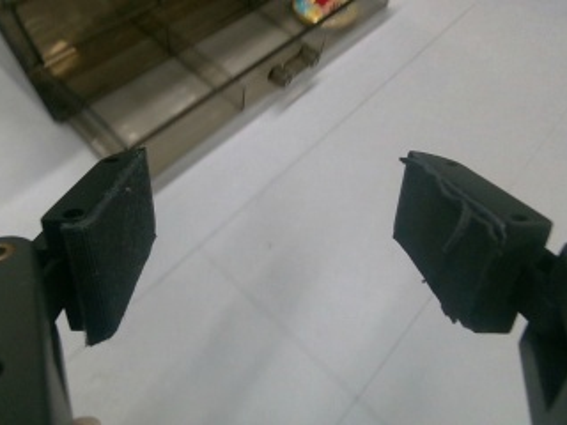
Operator: Length of the straight line joining the point at 271,204 and the point at 551,121 (m)? Leave out the unit.
Robot: 0.182
Operator: How far is the point at 167,224 from the point at 126,376 (m)? Leave out the unit.
Robot: 0.069
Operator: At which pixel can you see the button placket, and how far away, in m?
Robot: Not in view.
Operator: Point to the box, then give the depth in m.
Robot: 142,61, 0.223 m
